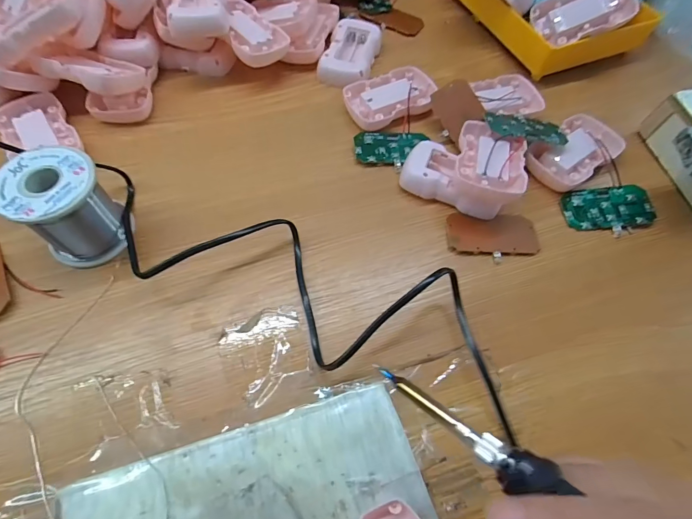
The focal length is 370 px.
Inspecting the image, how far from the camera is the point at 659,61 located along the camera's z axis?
44.3 centimetres

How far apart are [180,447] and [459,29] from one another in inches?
19.84

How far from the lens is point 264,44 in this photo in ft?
1.20

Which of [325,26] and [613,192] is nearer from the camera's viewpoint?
[613,192]

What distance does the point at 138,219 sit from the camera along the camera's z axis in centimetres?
29.8

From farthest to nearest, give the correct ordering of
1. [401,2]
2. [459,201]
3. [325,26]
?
1. [401,2]
2. [325,26]
3. [459,201]

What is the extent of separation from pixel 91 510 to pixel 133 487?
0.075 ft

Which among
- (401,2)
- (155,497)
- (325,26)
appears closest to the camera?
(155,497)

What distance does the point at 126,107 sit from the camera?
0.35 metres

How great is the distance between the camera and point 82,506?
20.0 cm

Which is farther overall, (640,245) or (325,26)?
(325,26)

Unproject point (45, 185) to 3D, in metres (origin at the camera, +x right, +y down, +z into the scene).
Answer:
(-0.196, -0.048, 0.237)

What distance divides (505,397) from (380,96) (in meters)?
0.28

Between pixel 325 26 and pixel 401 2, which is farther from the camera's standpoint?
pixel 401 2

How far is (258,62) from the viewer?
1.193 feet

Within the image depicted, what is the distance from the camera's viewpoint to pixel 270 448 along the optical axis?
222 millimetres

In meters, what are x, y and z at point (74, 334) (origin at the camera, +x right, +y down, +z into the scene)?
(-0.190, 0.053, 0.252)

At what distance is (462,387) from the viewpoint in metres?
0.26

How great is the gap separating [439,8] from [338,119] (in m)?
0.23

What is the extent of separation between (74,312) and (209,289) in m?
0.09

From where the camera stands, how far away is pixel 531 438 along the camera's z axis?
0.24 metres

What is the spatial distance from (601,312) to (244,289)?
275 millimetres

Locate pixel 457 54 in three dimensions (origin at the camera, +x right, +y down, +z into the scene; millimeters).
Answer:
(125, -230, 430)
